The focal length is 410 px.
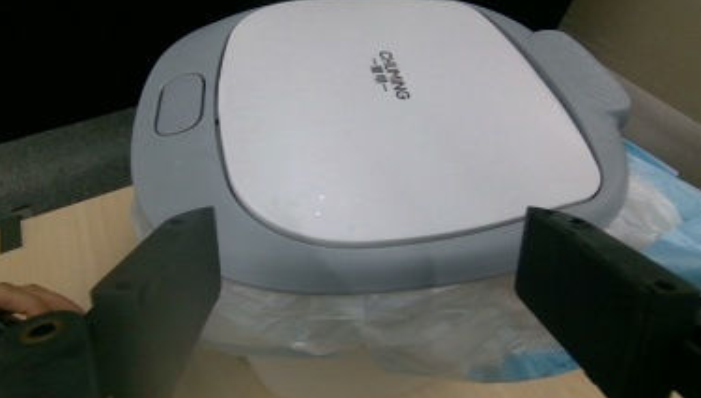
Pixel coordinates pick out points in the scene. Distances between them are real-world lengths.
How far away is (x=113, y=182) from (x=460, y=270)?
1.404 meters

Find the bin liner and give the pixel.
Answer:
(666, 213)

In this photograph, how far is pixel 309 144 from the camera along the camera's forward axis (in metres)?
0.155

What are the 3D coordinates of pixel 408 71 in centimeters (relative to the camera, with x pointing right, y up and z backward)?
(2.6, 5.7, -18.5)

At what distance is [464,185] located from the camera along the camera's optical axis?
5.80 inches

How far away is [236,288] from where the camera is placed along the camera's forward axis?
13.4cm

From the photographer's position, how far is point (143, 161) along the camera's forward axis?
0.156 metres

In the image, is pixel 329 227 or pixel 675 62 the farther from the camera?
pixel 675 62

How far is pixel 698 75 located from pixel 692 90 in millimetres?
48

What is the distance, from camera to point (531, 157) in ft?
0.529

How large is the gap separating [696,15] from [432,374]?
1575 mm

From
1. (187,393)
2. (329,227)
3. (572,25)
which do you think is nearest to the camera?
(329,227)

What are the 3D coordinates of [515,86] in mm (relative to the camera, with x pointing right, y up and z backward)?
(74, 50, -187)

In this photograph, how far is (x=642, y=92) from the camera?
1.448 meters

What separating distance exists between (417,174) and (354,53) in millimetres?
78

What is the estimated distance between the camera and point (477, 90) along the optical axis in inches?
7.14

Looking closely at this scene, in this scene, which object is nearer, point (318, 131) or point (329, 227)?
point (329, 227)

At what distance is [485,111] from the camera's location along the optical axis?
0.174 meters
